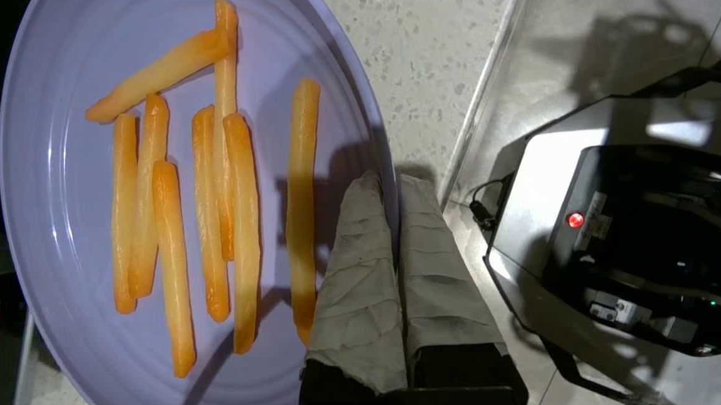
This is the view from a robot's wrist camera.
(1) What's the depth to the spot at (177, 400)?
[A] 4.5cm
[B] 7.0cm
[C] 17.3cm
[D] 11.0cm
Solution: C
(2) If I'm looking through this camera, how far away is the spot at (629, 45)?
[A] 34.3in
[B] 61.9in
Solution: A
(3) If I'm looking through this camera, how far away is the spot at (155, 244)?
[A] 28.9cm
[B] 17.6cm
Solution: B
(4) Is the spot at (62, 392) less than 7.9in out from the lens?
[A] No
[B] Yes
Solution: A
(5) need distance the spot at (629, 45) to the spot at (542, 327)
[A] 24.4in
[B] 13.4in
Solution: A
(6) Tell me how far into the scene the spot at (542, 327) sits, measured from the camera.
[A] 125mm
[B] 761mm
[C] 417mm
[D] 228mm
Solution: B
